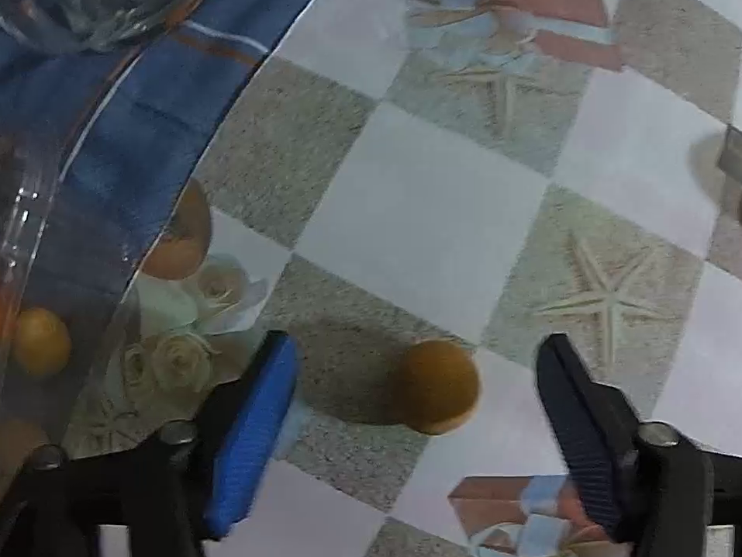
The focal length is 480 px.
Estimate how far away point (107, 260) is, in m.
0.150
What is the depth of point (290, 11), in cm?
18.1
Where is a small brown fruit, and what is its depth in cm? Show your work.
Pixel: (433, 387)
Edges: (391, 387), (481, 387)
Span in pixels = 481 - 391 = 90 px
Real span ~ 2.5 cm
Distance = focal length * real span / span in pixels = 480 * 2.5 / 90 = 13.3 cm
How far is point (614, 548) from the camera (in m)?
0.121
